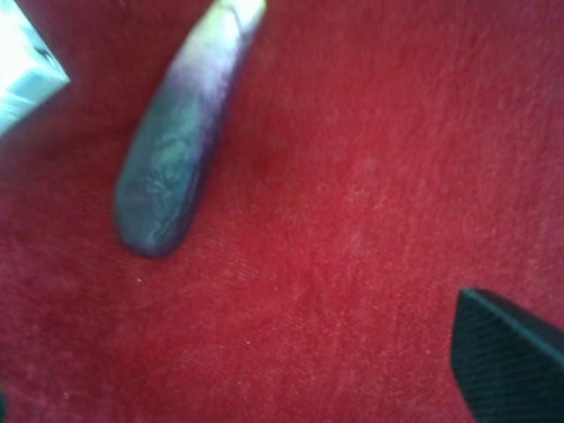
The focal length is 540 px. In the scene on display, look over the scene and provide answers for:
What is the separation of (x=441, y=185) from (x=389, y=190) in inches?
1.08

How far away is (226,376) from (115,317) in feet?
0.238

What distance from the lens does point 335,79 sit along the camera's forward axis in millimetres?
300

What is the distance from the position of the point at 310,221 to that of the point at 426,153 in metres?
0.072

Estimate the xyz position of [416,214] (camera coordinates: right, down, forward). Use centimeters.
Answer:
(6.9, -0.4, 29.2)

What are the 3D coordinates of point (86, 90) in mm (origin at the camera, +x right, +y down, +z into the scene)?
(-118, -78, 321)

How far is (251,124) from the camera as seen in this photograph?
306 millimetres

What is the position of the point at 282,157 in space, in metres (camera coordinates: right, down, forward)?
(-0.003, -0.037, 0.302)

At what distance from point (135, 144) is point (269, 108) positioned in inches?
3.02

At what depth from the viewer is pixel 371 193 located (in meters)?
0.295

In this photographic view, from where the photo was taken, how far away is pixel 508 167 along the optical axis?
286mm

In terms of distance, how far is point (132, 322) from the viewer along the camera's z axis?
1.025 feet

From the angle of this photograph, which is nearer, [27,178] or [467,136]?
[467,136]

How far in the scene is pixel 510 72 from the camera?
288mm

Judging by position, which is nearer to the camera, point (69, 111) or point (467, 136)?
point (467, 136)

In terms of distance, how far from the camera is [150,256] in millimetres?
283

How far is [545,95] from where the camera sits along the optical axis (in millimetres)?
285

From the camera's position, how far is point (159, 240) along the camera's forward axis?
0.274m

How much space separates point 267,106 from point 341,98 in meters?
0.042

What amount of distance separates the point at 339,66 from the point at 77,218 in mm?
175

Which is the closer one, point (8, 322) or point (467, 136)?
point (467, 136)
